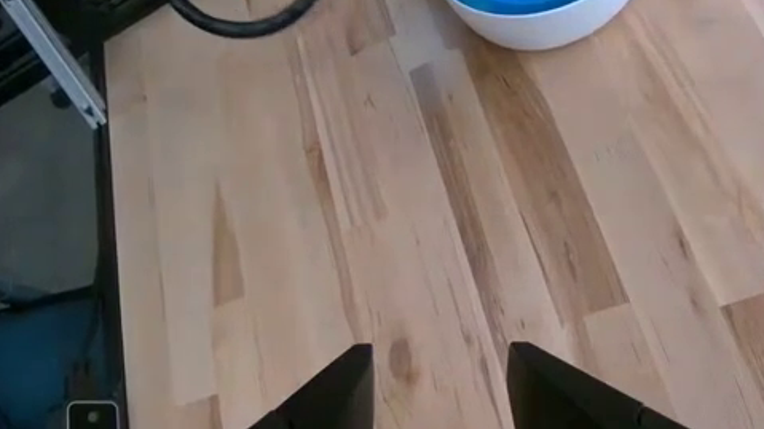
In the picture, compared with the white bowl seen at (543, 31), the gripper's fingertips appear lower.
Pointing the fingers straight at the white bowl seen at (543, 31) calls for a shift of 0.083 m to the right and 0.089 m up.
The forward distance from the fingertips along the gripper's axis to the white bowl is 0.283 m.
